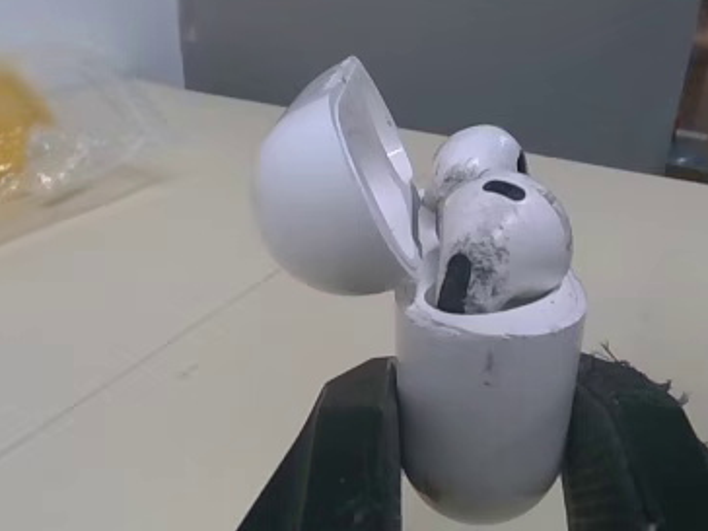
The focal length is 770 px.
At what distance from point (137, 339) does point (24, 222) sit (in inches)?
6.68

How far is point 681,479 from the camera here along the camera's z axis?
0.210ft

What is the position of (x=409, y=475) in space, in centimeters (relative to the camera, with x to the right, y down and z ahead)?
(0.7, 2.5, 8.9)

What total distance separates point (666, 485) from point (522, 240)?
2.7 cm

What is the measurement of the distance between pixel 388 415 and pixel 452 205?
2.3 centimetres

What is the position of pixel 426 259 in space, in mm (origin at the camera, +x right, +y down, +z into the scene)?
(7, -1, 77)

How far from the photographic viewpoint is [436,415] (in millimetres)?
78

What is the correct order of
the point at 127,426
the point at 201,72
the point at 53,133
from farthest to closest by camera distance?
the point at 201,72
the point at 53,133
the point at 127,426

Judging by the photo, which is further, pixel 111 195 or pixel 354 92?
pixel 111 195

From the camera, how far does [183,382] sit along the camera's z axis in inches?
12.77

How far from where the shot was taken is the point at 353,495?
0.067 m

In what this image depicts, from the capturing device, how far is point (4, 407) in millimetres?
308

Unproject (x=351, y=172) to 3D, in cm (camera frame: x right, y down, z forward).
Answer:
(0.0, -0.9, 7.8)

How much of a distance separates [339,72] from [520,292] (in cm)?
3.2

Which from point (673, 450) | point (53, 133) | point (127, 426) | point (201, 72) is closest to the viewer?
point (673, 450)

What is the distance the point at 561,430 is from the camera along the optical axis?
8.1 centimetres

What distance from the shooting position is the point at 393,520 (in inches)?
2.60

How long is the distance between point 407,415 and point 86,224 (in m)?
0.433

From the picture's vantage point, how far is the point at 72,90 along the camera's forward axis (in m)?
0.530

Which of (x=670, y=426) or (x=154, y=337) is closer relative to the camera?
(x=670, y=426)

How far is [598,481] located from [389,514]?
21 millimetres

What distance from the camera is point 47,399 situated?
313mm
